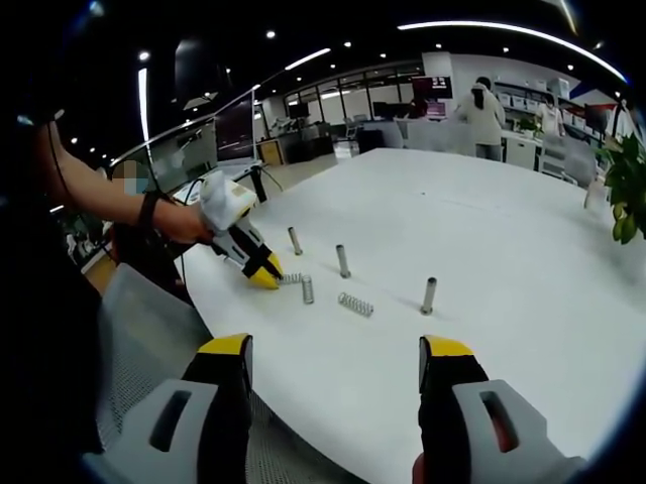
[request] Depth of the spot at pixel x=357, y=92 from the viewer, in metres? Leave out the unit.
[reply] 4.78
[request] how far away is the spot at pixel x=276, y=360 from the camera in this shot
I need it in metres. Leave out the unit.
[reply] 0.24
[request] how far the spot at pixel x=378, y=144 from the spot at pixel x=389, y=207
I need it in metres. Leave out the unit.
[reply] 4.32
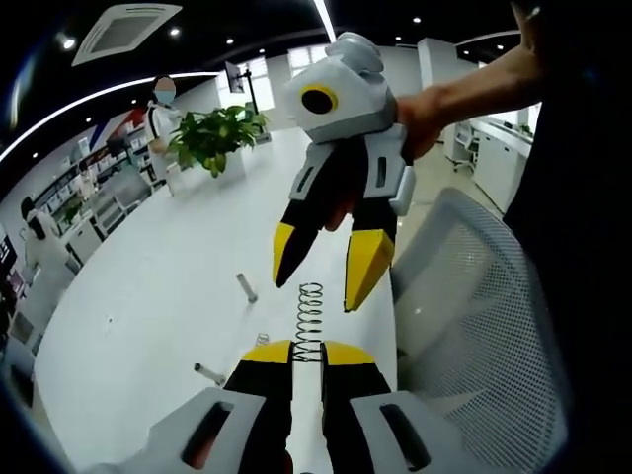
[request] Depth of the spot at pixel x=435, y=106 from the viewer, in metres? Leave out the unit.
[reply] 0.15
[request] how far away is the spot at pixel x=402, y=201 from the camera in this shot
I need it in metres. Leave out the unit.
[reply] 0.12
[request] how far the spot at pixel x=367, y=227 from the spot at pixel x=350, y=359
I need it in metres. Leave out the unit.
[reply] 0.07
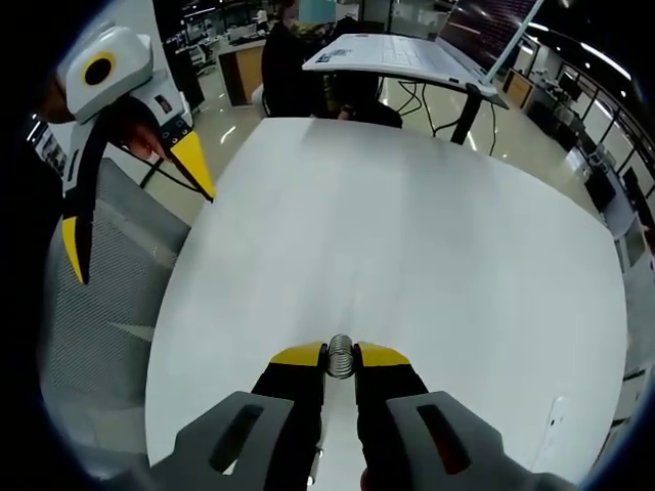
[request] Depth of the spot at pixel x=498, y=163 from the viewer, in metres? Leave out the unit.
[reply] 0.32
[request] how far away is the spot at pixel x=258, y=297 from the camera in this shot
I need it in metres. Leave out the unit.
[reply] 0.21
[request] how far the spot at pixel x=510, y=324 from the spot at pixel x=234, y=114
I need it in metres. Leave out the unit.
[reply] 2.49
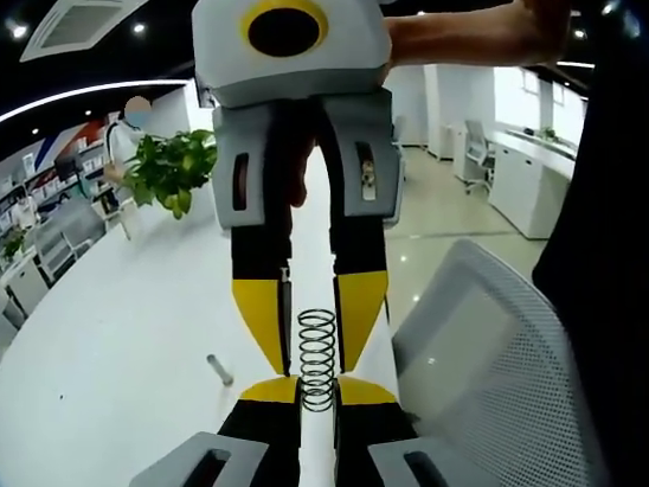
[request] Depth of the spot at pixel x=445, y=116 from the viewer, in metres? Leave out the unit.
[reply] 3.77
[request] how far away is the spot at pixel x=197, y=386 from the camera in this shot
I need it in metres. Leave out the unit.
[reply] 0.27
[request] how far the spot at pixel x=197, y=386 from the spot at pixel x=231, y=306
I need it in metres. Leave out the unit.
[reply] 0.16
